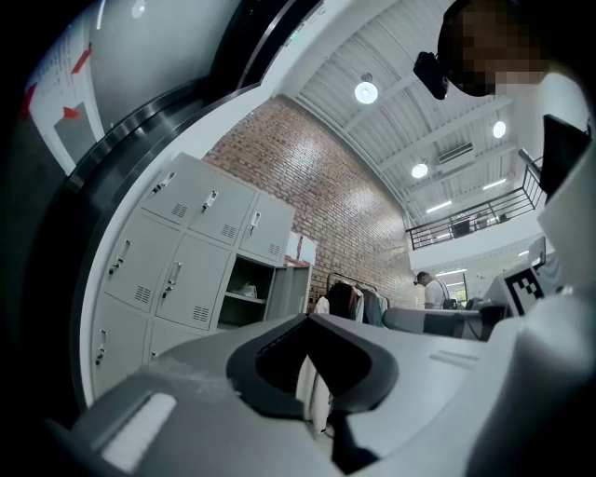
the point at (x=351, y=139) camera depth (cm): 326.7
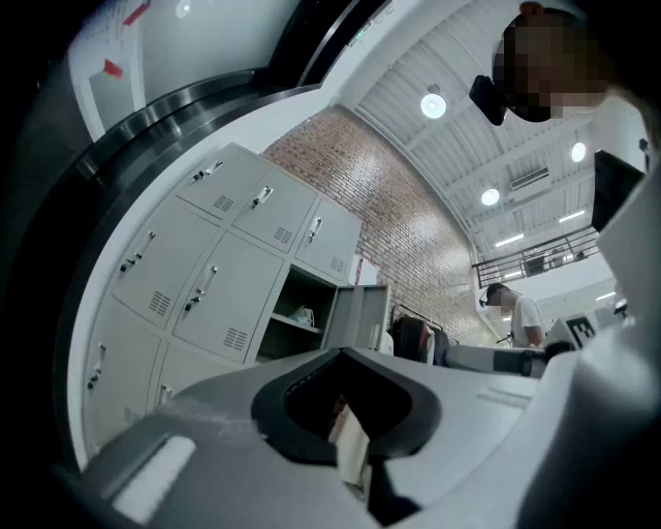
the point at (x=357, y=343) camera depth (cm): 52.7
